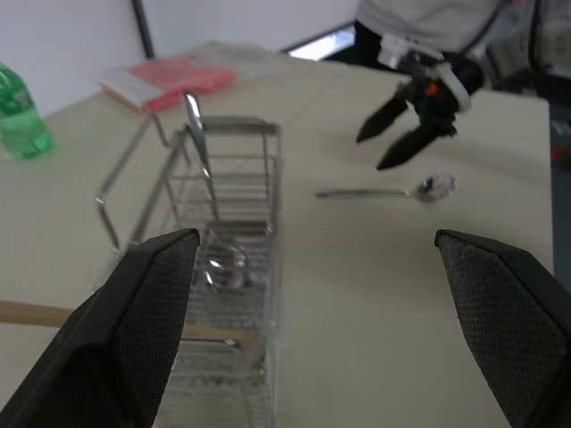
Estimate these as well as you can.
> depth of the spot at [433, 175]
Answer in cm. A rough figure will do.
approximately 46 cm
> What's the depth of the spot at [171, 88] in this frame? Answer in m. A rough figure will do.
approximately 0.66 m
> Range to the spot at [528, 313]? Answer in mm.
approximately 64 mm
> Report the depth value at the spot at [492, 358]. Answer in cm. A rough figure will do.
approximately 8 cm
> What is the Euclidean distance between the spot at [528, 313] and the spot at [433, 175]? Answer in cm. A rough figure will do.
approximately 43 cm
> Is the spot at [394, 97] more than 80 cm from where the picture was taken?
no
